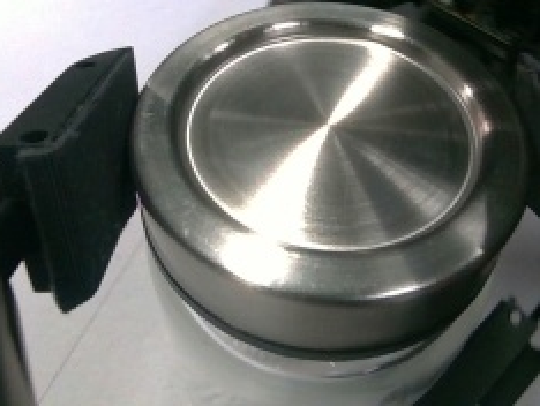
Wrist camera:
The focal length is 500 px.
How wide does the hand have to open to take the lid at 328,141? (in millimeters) Best guess: 67 millimeters.
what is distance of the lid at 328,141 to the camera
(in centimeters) That's 9.3 centimeters.
